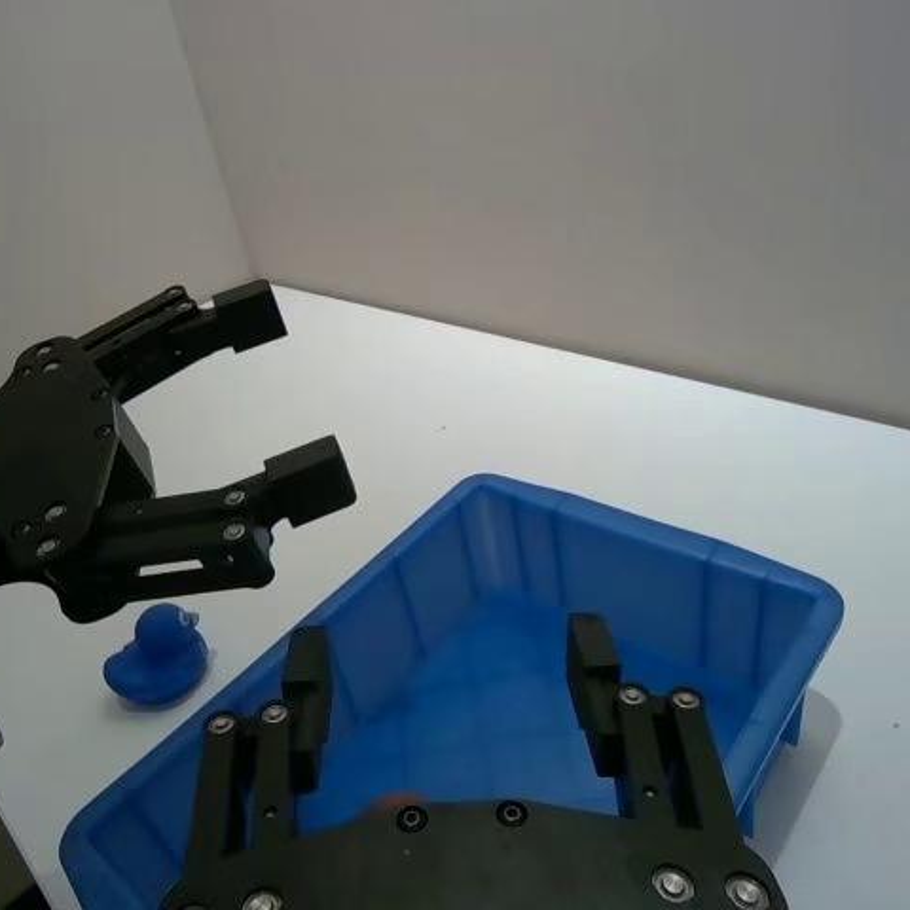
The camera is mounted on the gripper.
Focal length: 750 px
1. I'm wondering whether the small blue toy @ (x=158, y=660) is less wide than 40mm. True or false?
False
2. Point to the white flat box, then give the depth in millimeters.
I can't find the white flat box in this picture.
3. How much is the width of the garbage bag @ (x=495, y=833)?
I can't find the garbage bag in this picture.
4. Find the box and give the pixel.
(x=656, y=550)
